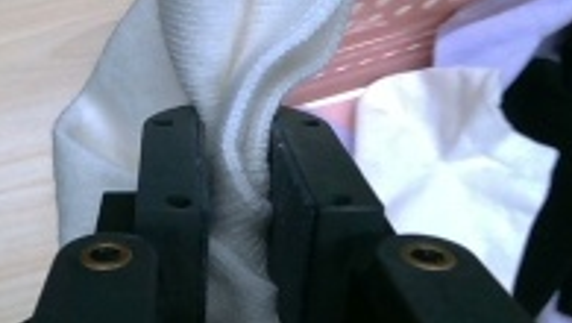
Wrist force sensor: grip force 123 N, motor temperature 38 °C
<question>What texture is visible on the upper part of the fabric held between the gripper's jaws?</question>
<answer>The fabric has a finely ribbed texture, with narrow parallel lines running across it.</answer>
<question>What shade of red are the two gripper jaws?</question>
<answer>They are black, not red.</answer>
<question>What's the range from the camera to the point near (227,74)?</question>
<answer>11.6 centimetres</answer>
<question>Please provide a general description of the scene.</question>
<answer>Two black gripper jaws are pinching a piece of pale grey or white ribbed fabric. Further fabric-like items in white, lavender and black lie to the right, near a pinkish-red surface with light markings. A pale, wood-like surface is visible on the left.</answer>
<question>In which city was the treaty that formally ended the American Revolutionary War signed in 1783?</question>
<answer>The treaty was signed in Paris.</answer>
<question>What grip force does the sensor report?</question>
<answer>The sensor reports a grip force of 123 N.</answer>
